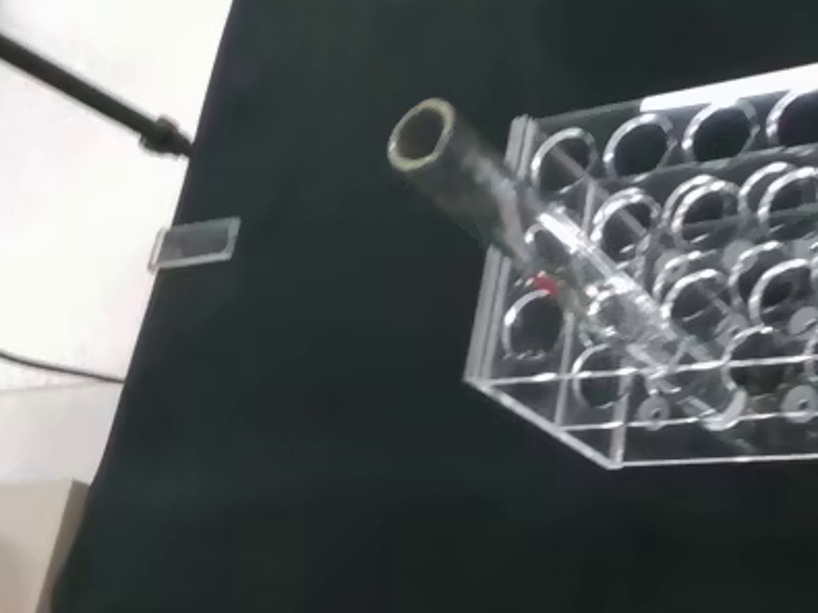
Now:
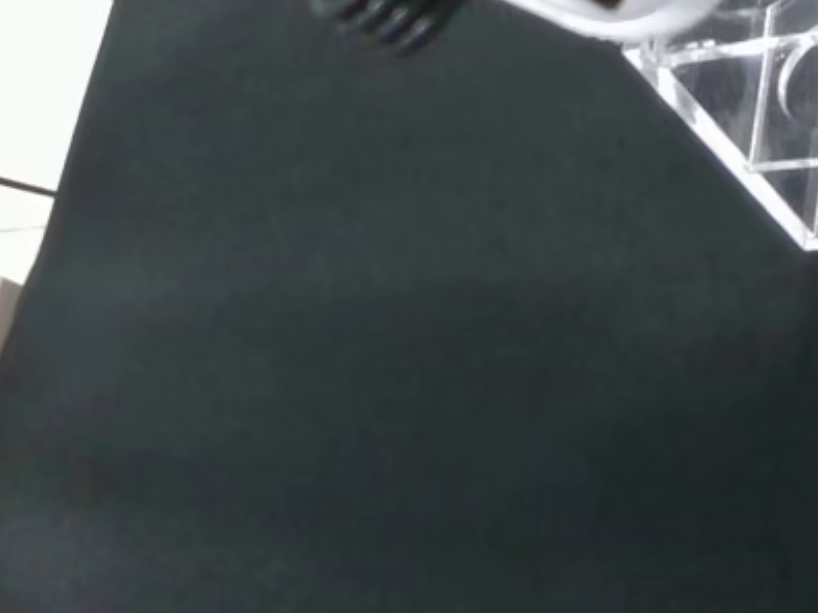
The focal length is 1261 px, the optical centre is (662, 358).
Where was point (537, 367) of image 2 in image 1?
[443, 548]
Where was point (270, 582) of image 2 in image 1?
out of view
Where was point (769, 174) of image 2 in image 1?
[572, 432]
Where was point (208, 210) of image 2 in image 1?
[224, 435]
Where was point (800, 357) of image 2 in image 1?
[603, 541]
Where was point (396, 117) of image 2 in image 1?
[355, 371]
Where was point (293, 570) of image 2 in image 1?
out of view
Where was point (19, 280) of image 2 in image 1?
[87, 482]
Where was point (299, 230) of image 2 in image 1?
[288, 451]
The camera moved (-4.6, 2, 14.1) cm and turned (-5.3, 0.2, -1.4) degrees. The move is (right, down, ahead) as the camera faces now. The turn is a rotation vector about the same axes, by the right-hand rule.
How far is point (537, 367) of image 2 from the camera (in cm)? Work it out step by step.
Match in image 1: (443, 548)
Lens distortion: small
With the camera's turn undone = (443, 548) rotated by (5.3, -0.2, 1.4) degrees = (437, 425)
Shift in x = 437 - 537 = -100 px
Pixels from centre = 437 - 662 = -225 px
Depth = (focal length * move right - pixels from centre * move ahead) / shift = (1261 * (-4.6) - (-225) * 14.1) / (-100) = (-5800.6 - (-3172.5)) / (-100) = -2628.1 / (-100) = 26.3 cm
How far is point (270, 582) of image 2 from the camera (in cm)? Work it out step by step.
Match in image 1: out of view, so can't triangulate
Estimated depth ~ 28.0 cm
